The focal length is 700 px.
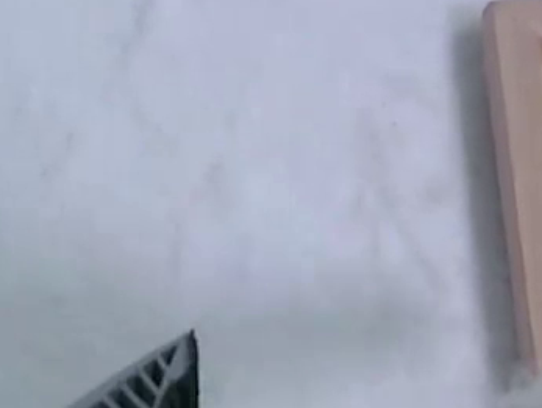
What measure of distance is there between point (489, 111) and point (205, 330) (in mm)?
76

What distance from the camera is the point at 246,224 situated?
15.2 cm

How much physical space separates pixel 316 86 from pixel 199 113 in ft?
0.086

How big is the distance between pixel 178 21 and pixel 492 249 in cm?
8.4

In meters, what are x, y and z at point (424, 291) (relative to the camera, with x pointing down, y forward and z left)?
(0.018, 0.148, -0.032)

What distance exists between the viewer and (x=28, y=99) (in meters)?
0.158

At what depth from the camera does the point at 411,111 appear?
15.3 centimetres

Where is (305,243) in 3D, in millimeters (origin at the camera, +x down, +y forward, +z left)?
(8, 151, -7)

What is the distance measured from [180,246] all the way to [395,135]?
5.2 cm

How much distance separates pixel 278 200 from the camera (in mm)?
152

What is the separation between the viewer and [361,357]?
0.147 meters

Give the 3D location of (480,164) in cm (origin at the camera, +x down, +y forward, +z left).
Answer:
(-0.8, 15.1, -4.4)

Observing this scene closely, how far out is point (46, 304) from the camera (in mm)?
152

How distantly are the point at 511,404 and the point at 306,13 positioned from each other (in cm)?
9.3

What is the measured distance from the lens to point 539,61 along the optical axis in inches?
5.80

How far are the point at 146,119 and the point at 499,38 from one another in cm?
7.5

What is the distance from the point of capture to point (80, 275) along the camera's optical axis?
0.499 ft

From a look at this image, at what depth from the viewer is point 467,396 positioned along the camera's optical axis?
145 mm
